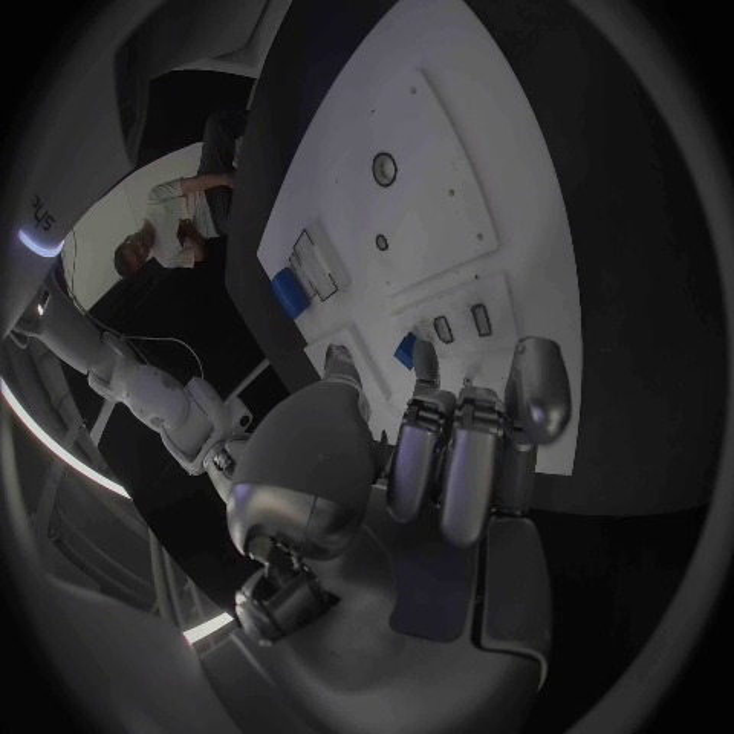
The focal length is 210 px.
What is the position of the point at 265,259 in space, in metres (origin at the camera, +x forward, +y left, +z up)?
(0.298, 0.172, 0.144)

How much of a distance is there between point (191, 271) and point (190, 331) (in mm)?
332

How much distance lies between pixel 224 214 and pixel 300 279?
1113mm

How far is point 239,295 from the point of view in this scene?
487 millimetres

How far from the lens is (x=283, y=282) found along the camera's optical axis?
25.7cm

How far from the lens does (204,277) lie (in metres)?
1.065

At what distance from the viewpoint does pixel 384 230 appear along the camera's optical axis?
0.515 ft

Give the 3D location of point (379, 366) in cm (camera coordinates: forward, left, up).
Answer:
(27.1, -1.3, 0.3)

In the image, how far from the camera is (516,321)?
137 mm

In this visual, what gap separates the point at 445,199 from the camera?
11.6 centimetres

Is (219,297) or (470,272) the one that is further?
(219,297)

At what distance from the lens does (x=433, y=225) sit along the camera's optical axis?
131 mm

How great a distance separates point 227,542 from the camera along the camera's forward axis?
0.807 metres

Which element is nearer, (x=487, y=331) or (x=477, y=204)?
(x=477, y=204)

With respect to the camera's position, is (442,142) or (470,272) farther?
(470,272)

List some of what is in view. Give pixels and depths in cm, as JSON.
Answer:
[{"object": "small blue peg", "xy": [405, 350], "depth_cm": 18.7}]

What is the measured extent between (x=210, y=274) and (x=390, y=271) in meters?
1.495

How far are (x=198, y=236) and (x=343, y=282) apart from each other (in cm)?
132.1
